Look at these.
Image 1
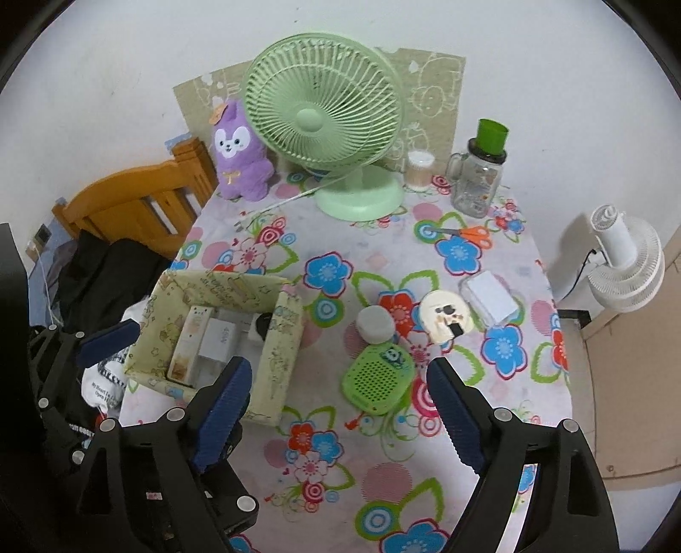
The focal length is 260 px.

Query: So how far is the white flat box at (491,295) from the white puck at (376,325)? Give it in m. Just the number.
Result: 0.169
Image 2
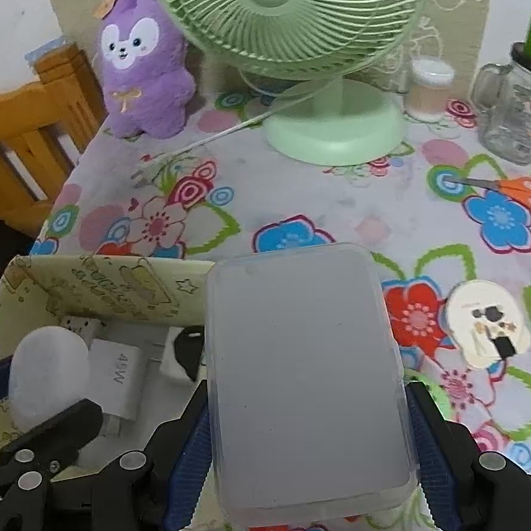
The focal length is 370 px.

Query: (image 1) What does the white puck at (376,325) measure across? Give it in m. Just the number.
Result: 0.046
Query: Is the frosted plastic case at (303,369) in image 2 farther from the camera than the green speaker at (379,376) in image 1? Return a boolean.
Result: false
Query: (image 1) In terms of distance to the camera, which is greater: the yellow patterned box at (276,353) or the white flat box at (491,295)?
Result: white flat box
